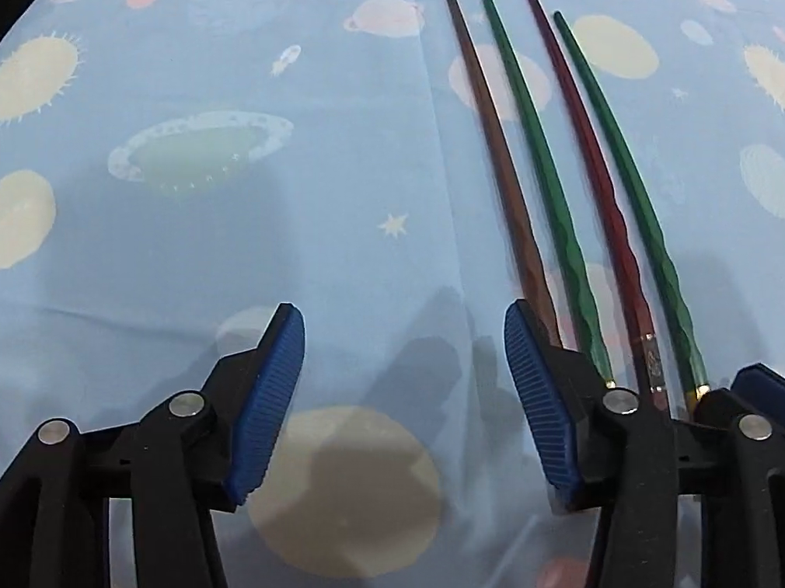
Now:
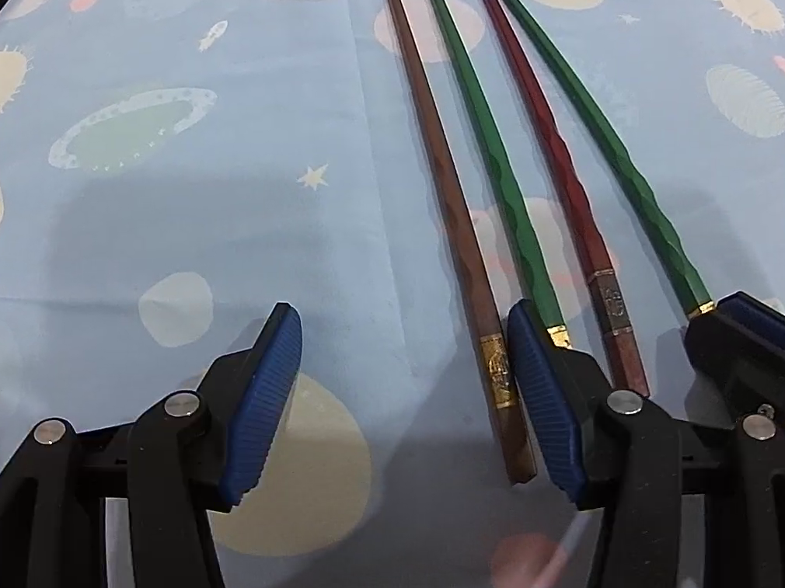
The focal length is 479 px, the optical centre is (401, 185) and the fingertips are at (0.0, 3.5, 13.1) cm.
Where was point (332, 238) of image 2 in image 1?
[413, 288]
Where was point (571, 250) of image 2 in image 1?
[620, 315]
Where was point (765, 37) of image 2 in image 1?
out of view
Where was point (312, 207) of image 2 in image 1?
[392, 255]
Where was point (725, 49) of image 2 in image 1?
[758, 128]
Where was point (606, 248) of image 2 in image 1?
[650, 315]
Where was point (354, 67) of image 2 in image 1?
[430, 117]
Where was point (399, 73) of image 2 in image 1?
[475, 129]
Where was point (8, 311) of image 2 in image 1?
[60, 323]
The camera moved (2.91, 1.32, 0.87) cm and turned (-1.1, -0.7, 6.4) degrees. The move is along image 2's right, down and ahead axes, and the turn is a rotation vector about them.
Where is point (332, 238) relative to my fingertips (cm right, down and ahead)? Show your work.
Same point in image 1: (413, 288)
Lens distortion: small
Corrected for the turn = (413, 288) rotated by (1.1, 0.7, -6.4) degrees = (430, 276)
Shift in x = 430 - 332 = 98 px
Pixels from centre = 430 - 401 = 29 px
Depth = (focal length * move right - pixels from centre * move ahead) / shift = (479 * 2.91 - 29 * 0.87) / 98 = (1393.89 - 25.23) / 98 = 1368.66 / 98 = 14.0 cm
Right of the camera = (x - centre x) * depth / focal length = (332 - 401) * 14.0 / 479 = -2.0 cm
Down from the camera = (y - centre y) * depth / focal length = (238 - 185) * 14.0 / 479 = 1.5 cm
From the fingertips = (right, down, depth) - fingertips = (-2.0, 1.5, 14.0) - (0.0, 3.5, 13.1) = (-2.0, -2.0, 0.9) cm
Is that point where the fingertips would close? maybe
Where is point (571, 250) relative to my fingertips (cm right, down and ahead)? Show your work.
Same point in image 1: (620, 315)
Lens distortion: too large to triangulate
Depth by eye ~ 13.7 cm
Right of the camera ~ 5.1 cm
Down from the camera ~ 2.0 cm
From the fingertips = (right, down, depth) - fingertips = (5.1, 2.0, 13.7) - (0.0, 3.5, 13.1) = (5.1, -1.5, 0.6) cm
Is that point where the fingertips would close? no
